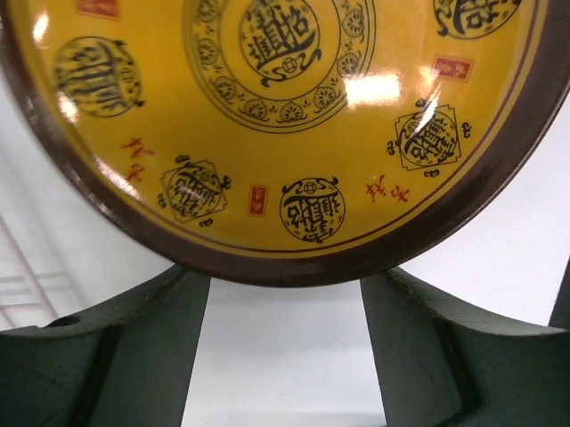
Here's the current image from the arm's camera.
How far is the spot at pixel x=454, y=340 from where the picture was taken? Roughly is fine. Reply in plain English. Looking through the camera, the spot at pixel x=454, y=340 is about 0.07 meters away.
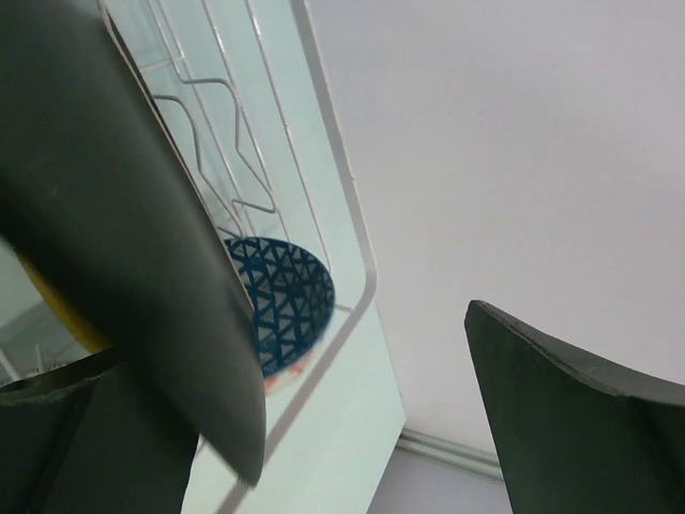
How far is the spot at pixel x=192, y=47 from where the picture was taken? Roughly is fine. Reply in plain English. Looking through the camera, the spot at pixel x=192, y=47 is about 0.30 meters away.
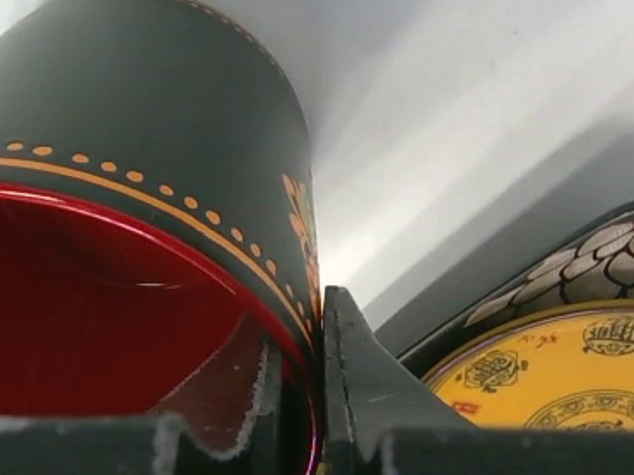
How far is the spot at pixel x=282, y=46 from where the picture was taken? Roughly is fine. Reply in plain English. Looking through the camera, the spot at pixel x=282, y=46 is about 0.19 meters away.
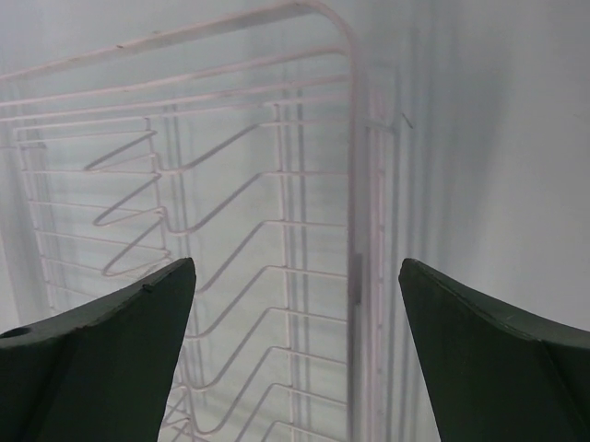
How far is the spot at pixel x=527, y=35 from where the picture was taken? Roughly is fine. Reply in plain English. Looking through the camera, the spot at pixel x=527, y=35 is about 0.17 meters away.
